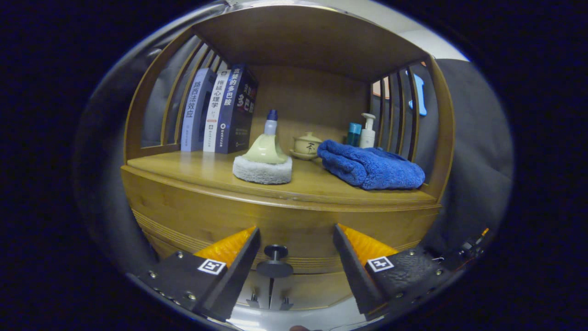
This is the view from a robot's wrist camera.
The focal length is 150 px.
Depth difference? the white pump bottle at (367, 131) vs. the folded blue towel at (371, 167). -> 21.6 cm
From this vantage point, how far off is the point at (419, 204)? -> 16.6 cm
Could you check if the small ceramic lidded pot at (307, 145) is closer to the camera than 20 cm? Write 1 for yes and 0 for no. -> 0
For the point at (242, 173) and the point at (321, 75), which is farther from the camera? -> The point at (321, 75)
